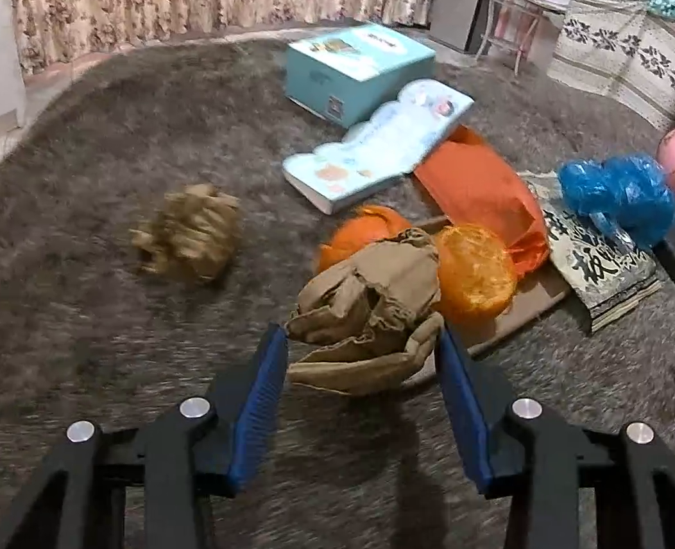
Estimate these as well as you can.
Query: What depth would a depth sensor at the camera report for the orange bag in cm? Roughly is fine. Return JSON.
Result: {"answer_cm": 21}
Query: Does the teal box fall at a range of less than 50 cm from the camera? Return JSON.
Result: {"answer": true}
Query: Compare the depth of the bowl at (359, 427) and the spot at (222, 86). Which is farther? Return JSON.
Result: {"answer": null}
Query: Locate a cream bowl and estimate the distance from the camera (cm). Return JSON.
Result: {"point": null, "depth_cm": null}
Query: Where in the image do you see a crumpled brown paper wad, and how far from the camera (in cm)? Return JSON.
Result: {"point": [369, 306], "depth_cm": 11}
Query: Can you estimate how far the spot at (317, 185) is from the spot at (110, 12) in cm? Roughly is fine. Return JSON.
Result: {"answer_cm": 216}
